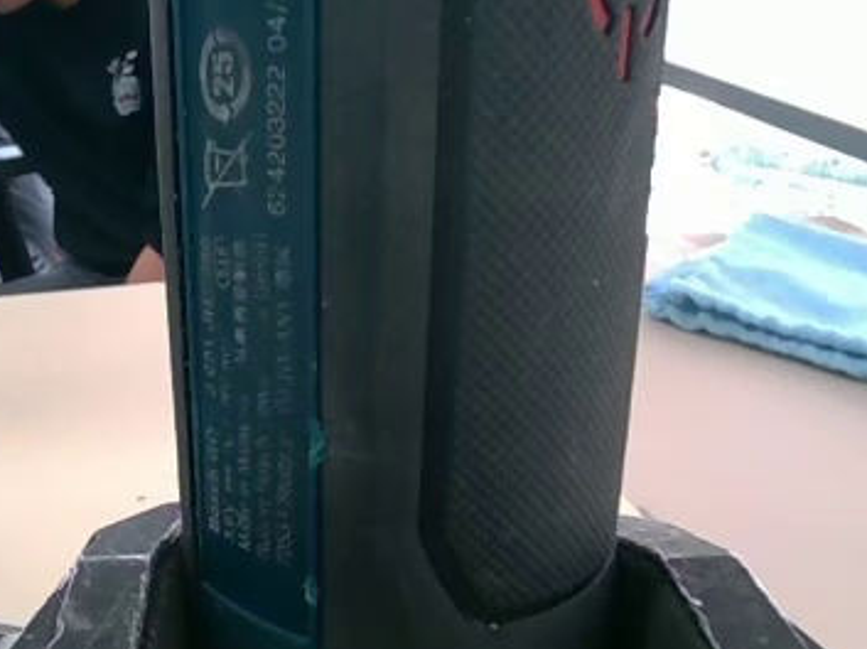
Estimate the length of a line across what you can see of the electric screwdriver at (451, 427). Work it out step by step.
Real size ≈ 3.2 cm
Opposite edges: (185, 427), (625, 427)
Size in pixels = 625 - 185 = 440 px
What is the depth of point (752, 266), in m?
0.673
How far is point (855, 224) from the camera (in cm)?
78.1
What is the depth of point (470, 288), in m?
0.062
